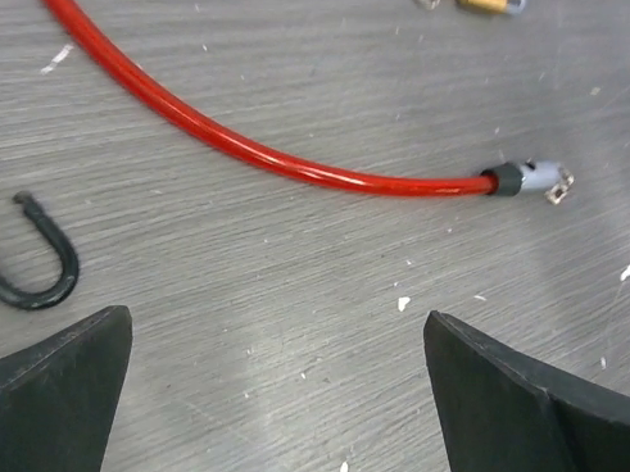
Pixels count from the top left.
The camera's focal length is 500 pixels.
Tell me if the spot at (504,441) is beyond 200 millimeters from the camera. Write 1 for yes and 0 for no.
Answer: 0
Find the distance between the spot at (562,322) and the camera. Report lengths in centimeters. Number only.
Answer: 37.8
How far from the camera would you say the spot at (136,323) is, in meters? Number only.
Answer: 0.243
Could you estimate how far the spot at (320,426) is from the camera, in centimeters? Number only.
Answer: 27.2
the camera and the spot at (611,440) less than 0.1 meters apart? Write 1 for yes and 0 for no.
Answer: 1
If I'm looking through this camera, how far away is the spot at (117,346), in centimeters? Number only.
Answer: 13.2
